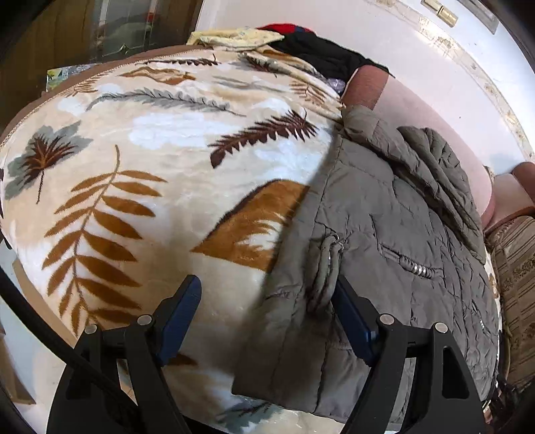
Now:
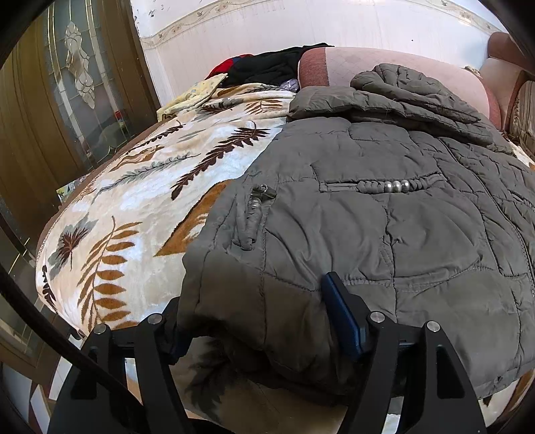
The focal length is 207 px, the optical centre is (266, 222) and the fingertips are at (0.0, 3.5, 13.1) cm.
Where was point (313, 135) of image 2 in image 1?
[373, 179]
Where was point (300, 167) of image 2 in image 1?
[365, 216]
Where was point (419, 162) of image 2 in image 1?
[433, 251]
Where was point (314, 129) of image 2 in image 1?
[371, 168]
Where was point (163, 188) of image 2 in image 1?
[197, 140]
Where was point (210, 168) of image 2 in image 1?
[261, 147]
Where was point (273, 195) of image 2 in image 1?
[348, 243]
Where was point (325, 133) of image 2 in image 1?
[381, 181]
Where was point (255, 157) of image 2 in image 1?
[311, 164]
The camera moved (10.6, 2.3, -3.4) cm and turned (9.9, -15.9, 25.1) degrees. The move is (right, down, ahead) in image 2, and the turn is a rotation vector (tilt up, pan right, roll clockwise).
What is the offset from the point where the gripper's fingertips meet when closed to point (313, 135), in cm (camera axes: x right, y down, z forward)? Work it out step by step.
In image 1: (373, 179)
Lens distortion: large, but it has little effect on this depth
Without the rotation = (373, 179) rotated by (-9.9, 15.9, -25.1) degrees = (424, 149)
Shift in x = 424 - 313 = 111 px
Pixels from centre = 424 - 266 = 158 px
Depth = (focal length × move right - pixels from centre × move ahead) / shift = (207 × 10.6 - 158 × (-3.4)) / 111 = (2194.2 - (-537.2)) / 111 = 2731.4 / 111 = 24.6 cm
Right of the camera ≈ 6.1 cm
Down from the camera ≈ -11.4 cm
From the fingertips = (right, down, depth) - fingertips = (6.1, -11.4, 24.6) - (0.0, 3.5, 13.1) = (6.1, -14.9, 11.5) cm
Between the fingers? no
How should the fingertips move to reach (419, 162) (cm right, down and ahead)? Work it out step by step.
In image 1: (433, 251)
Lens distortion: too large to triangulate
Depth ≈ 17.0 cm
Right of the camera ≈ 16.6 cm
Down from the camera ≈ -6.6 cm
From the fingertips = (right, down, depth) - fingertips = (16.6, -6.6, 17.0) - (0.0, 3.5, 13.1) = (16.6, -10.1, 3.9) cm
Between the fingers? no
